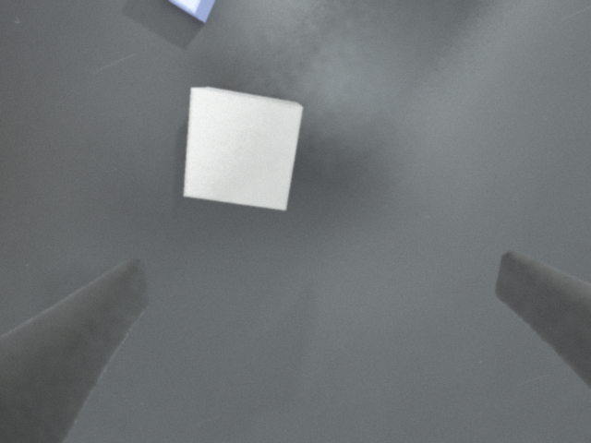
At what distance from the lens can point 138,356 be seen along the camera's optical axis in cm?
25.8

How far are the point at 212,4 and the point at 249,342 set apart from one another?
0.672ft

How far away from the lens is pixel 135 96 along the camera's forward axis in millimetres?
201

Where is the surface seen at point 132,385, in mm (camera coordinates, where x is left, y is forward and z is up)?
(115, 266, -116)

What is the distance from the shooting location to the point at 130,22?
0.621 ft

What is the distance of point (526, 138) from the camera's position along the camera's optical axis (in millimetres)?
220

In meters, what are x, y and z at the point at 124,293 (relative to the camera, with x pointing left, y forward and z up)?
(0.041, 0.091, -0.018)

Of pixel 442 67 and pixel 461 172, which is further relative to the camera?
pixel 461 172

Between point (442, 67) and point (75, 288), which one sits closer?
point (442, 67)

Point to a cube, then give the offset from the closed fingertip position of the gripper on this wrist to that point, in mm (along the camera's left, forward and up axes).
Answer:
[241,148], offset (32, 60, 48)

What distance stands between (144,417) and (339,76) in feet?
0.886

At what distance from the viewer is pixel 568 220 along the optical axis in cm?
24.0

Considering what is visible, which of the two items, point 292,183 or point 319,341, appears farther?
point 319,341

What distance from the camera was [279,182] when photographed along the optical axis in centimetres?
17.3

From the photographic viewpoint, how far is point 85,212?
0.221 metres

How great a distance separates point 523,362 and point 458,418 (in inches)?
2.61

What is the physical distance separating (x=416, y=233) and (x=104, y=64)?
20.1 centimetres

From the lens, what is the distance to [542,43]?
203 millimetres
